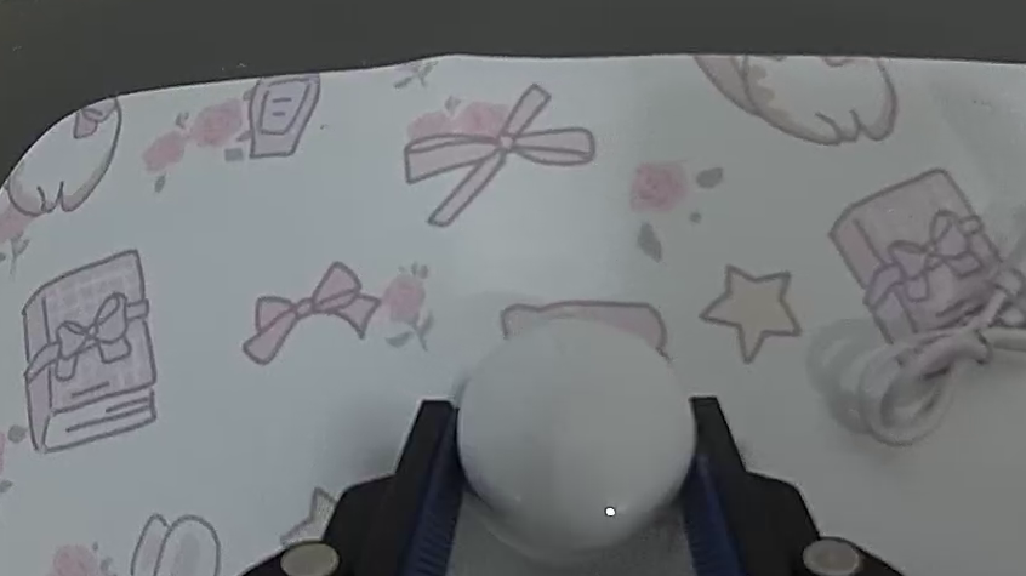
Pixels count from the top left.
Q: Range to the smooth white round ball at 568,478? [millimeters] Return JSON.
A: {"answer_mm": 105}
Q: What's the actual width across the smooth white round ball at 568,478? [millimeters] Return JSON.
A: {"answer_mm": 35}
